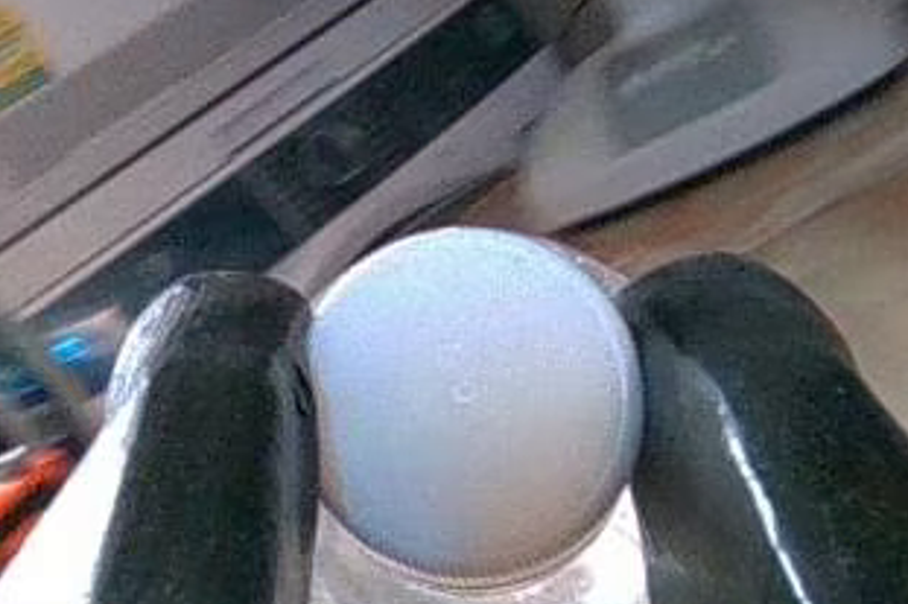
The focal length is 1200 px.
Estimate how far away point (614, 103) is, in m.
0.660
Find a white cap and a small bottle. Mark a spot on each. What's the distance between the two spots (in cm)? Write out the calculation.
White cap: at (477, 380), depth ≈ 9.3 cm
Small bottle: at (477, 570), depth ≈ 8.9 cm
Difference in the image plane ≈ 1.4 cm
Depth difference = 9.3 − 8.9 = 0.4 cm
Straight-line distance = √(difference in the image plane² + depth difference²) = √(1.4² + 0.4²) = 1.5 cm
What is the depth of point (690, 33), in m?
0.678
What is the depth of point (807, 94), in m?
0.594
